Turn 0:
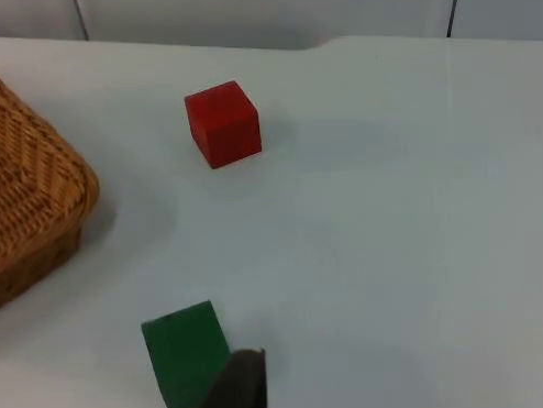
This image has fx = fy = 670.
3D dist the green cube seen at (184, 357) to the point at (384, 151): 27.7 cm
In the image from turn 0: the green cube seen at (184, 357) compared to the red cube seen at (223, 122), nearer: the green cube
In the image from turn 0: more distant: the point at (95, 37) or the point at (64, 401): the point at (95, 37)
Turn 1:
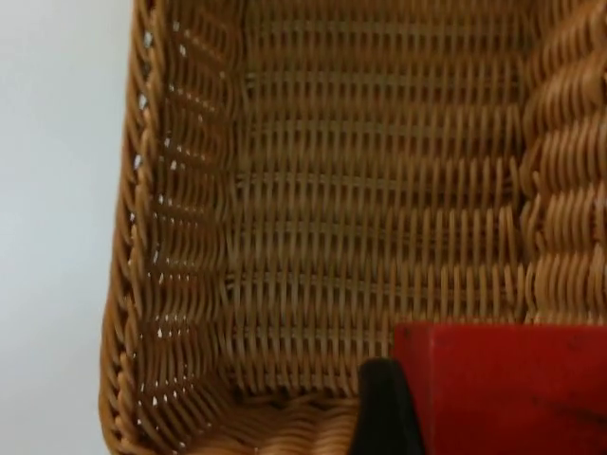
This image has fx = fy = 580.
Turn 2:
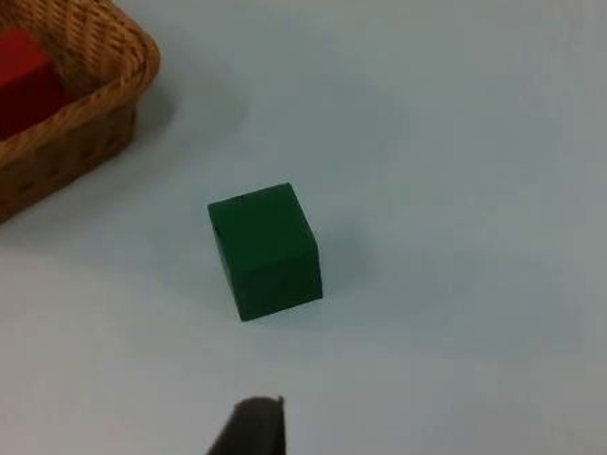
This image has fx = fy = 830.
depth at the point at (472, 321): 45.4 cm
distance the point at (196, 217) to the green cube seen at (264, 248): 9.5 cm
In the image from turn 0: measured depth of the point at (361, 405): 44.8 cm
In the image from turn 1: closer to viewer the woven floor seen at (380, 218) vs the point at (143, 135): the point at (143, 135)
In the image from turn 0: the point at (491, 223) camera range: 54.1 cm
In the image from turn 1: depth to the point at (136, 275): 21.8 cm
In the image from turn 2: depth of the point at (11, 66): 52.3 cm
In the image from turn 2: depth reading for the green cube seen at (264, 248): 43.6 cm
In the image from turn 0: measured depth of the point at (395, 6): 68.1 cm
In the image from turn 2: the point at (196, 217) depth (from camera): 51.7 cm
